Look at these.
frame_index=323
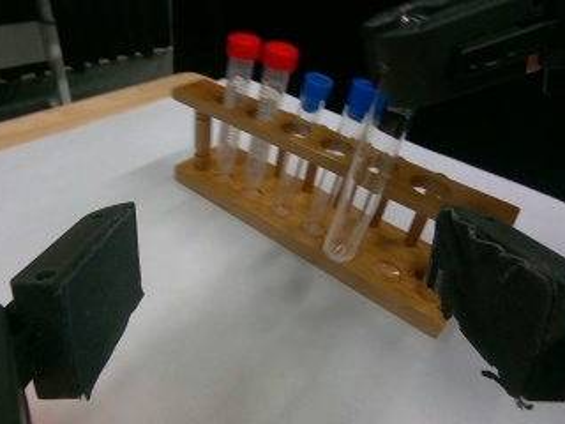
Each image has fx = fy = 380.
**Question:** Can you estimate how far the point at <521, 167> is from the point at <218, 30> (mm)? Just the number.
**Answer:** 949

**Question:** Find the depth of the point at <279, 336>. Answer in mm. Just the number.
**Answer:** 231

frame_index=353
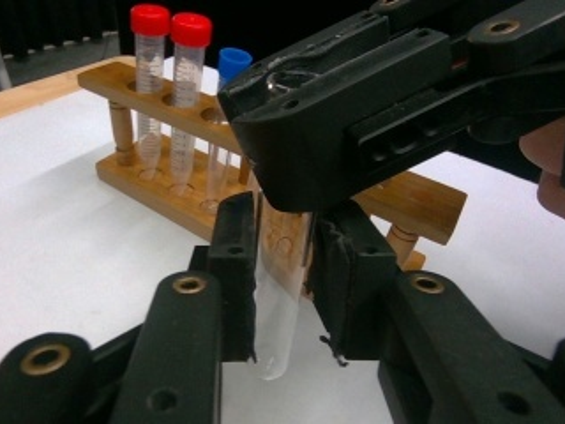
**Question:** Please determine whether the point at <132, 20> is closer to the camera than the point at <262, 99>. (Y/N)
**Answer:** N

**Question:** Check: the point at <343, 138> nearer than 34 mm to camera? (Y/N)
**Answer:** N

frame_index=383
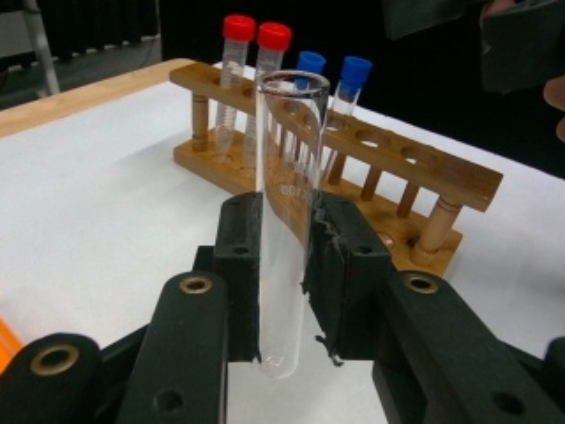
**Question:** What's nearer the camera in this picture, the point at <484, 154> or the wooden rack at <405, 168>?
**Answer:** wooden rack at <405, 168>

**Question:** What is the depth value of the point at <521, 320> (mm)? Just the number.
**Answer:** 264

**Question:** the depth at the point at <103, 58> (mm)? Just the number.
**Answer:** 2067

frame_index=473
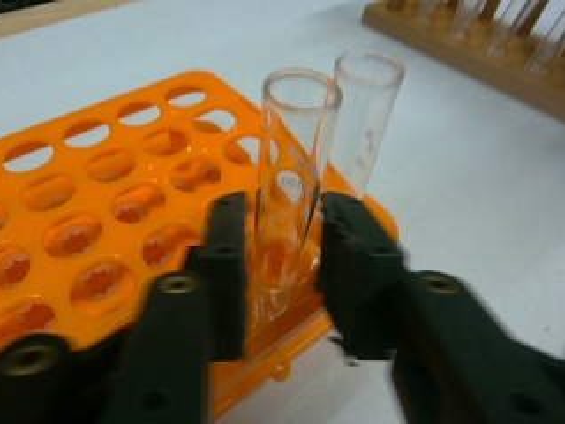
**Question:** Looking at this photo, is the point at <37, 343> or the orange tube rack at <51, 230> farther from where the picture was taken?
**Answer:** orange tube rack at <51, 230>

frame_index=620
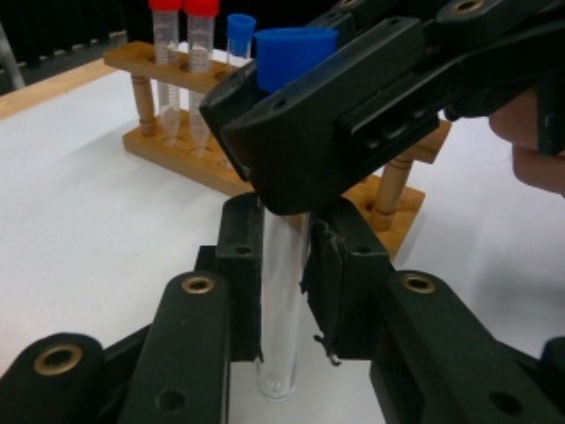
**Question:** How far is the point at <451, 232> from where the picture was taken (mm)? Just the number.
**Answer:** 279

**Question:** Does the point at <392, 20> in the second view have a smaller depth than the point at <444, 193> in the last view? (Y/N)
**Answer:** Y

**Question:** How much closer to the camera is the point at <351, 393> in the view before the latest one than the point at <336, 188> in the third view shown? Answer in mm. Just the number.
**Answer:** 184

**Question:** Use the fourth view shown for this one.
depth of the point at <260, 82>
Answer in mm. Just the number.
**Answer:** 263

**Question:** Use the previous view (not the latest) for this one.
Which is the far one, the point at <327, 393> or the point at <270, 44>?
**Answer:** point at <270, 44>

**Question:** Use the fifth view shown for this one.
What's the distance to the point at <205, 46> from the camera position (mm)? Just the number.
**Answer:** 247

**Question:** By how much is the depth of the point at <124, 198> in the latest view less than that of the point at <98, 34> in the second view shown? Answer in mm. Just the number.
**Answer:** 1872

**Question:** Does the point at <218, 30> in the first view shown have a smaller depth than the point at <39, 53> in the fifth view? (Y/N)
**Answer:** Y

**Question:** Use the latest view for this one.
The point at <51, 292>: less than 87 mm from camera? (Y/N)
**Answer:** N

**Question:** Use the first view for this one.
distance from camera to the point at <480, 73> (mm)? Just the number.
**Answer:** 119

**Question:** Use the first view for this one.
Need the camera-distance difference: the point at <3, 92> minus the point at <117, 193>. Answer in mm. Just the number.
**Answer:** 1404

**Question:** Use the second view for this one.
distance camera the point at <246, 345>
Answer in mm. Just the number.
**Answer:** 81

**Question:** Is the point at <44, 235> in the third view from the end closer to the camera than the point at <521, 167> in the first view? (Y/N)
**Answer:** Y

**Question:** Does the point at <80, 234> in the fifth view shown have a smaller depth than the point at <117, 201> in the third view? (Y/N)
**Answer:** Y

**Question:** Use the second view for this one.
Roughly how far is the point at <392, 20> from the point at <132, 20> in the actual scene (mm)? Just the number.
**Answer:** 158

